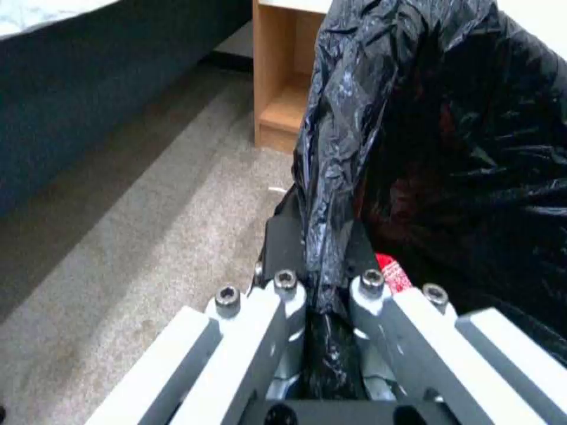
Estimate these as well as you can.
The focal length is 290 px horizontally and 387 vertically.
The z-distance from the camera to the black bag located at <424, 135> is 7.0 inches.
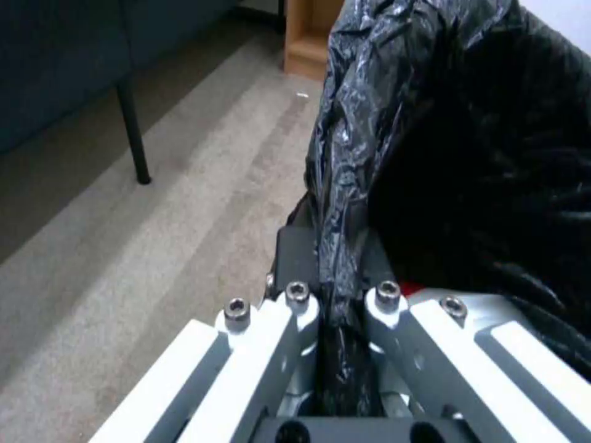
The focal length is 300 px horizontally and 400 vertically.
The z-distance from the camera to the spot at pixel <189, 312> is 19.3 inches.
